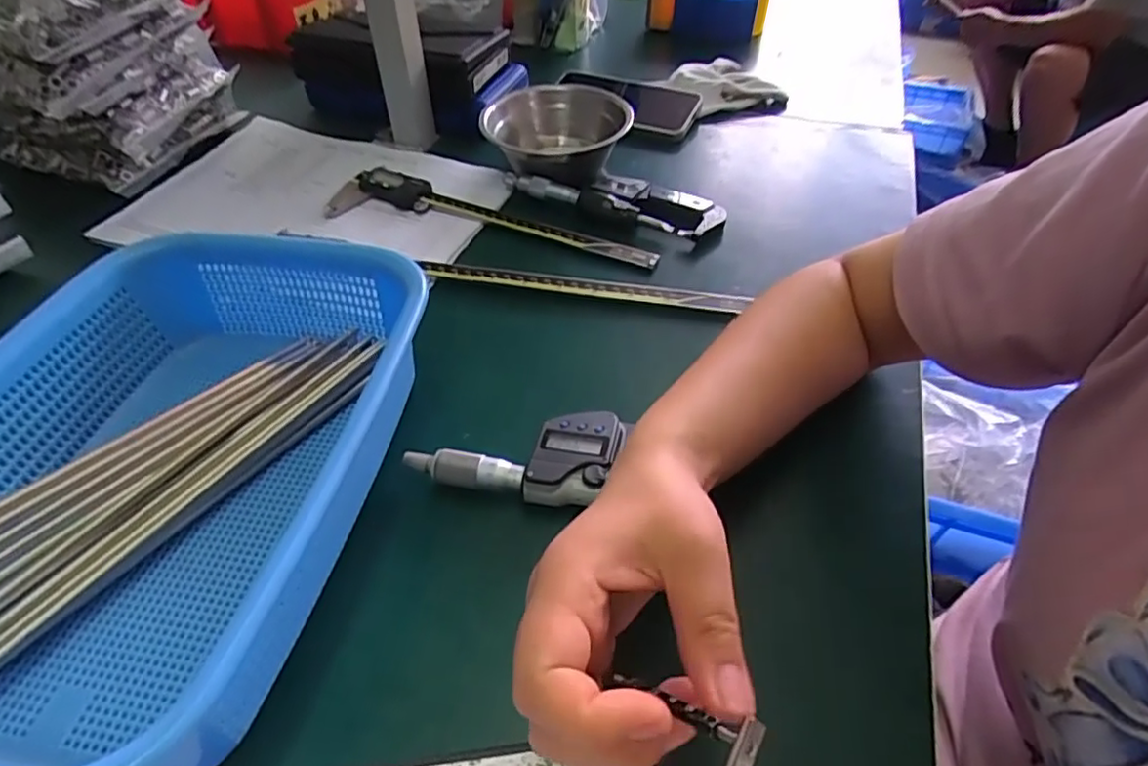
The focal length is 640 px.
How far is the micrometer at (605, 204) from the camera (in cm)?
53.4
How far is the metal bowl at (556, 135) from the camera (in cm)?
57.5
